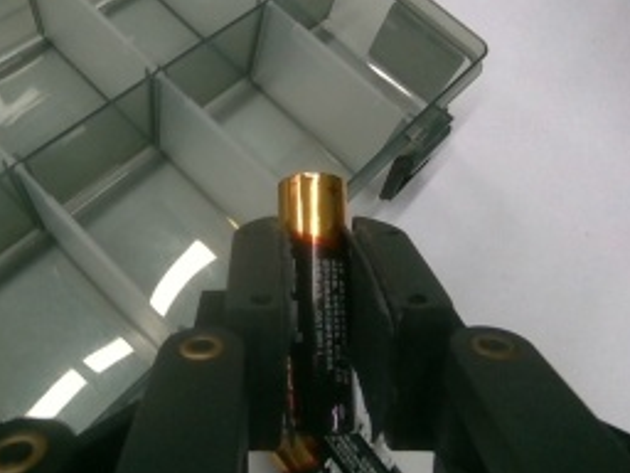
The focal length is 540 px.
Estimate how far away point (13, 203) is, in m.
0.148
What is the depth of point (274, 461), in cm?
15.3
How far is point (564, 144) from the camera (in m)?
0.234
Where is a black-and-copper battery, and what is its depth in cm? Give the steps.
Pixel: (311, 193)
Edge pixels: (311, 173), (324, 433)
Size in the image = sqrt((324 - 311)**2 + (433 - 173)**2) = 260 px
Real size ~ 4.7 cm
Distance = focal length * real size / size in the image = 540 * 4.7 / 260 = 9.8 cm
